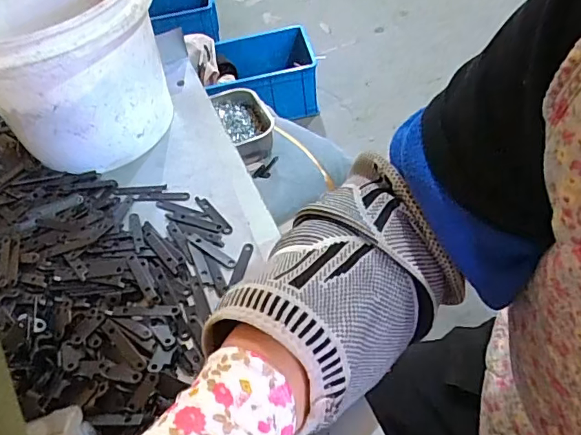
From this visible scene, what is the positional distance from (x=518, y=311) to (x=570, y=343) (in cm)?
6.1

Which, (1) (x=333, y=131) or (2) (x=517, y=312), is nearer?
(2) (x=517, y=312)

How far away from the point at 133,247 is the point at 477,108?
10.75 inches

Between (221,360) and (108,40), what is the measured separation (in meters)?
0.28

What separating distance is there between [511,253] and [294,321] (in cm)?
13.5

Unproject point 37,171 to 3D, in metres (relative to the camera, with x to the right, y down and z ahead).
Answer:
(-0.251, -0.046, 0.463)

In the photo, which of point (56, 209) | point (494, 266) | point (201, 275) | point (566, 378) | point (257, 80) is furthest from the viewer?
point (257, 80)

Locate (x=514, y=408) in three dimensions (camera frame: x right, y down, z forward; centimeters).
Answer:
(16.3, 14.1, 38.8)

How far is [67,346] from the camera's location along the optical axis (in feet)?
1.09

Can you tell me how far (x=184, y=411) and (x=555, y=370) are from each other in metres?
0.19

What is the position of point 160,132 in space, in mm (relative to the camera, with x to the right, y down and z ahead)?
(-136, -89, 500)

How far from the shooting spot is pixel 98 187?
1.489 ft

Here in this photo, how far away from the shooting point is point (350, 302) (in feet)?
0.89

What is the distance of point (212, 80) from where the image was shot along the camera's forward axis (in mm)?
1719

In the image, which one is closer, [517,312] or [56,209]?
[517,312]

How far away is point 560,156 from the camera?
21.4 centimetres

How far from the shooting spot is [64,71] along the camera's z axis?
0.38 metres

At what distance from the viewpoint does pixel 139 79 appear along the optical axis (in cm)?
44.2

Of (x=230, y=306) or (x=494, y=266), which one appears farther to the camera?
(x=494, y=266)

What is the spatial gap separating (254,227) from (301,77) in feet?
4.54

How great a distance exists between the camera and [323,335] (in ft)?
0.81

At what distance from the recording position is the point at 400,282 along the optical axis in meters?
0.30

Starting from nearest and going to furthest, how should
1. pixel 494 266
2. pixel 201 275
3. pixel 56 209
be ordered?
pixel 494 266
pixel 201 275
pixel 56 209
